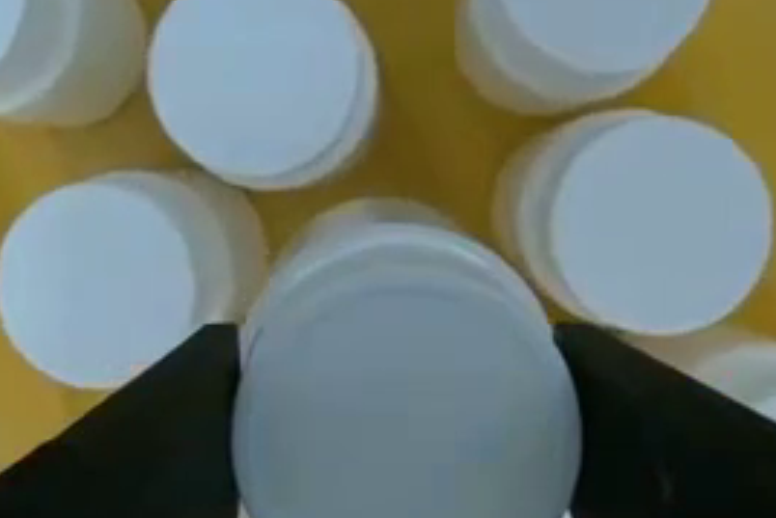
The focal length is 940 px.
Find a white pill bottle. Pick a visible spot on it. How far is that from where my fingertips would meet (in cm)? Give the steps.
Where the fingertips would meet: at (409, 370), depth ≈ 11.0 cm
White pill bottle: at (401, 432), depth ≈ 9.3 cm
Forward = object depth − fingertip depth = 9.3 − 11.0 = -1.7 cm
Right of the fingertips ≈ -0.2 cm
Down from the fingertips ≈ 0.3 cm
Straight-line distance = √(forward² + right² + down²) = √((-1.7)² + (-0.2)² + 0.3²) = 1.7 cm
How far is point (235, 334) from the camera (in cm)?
10.4
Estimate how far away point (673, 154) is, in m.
0.149
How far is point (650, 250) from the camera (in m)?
0.150
